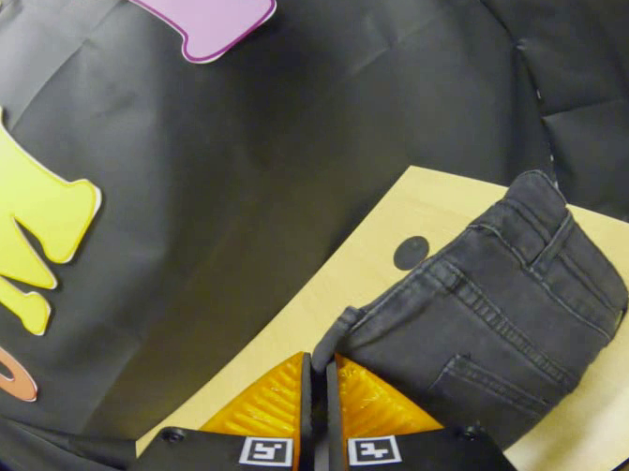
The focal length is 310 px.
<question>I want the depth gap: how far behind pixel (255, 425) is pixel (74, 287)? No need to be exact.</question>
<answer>The depth gap between pixel (255, 425) and the farther pixel (74, 287) is 27 cm.</answer>
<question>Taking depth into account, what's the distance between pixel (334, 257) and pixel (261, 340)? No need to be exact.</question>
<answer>The actual distance between pixel (334, 257) and pixel (261, 340) is close to 22 cm.</answer>
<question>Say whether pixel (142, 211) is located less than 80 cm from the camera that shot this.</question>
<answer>Yes</answer>
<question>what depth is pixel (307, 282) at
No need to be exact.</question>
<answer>Seen from the camera, pixel (307, 282) lies at a depth of 53 cm.</answer>
